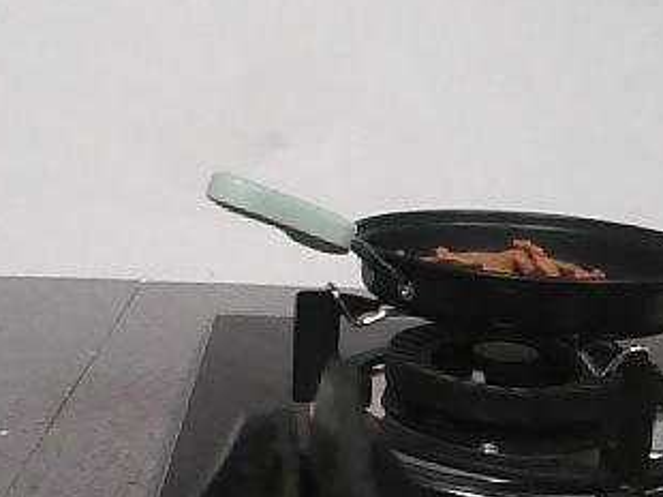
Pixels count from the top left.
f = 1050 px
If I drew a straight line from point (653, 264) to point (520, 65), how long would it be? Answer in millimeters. around 259 mm
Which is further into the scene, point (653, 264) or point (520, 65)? point (520, 65)
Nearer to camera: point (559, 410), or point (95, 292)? point (559, 410)
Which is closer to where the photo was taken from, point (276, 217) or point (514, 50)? point (276, 217)
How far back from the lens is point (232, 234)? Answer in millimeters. around 749 mm
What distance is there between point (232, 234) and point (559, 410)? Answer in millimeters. around 367 mm
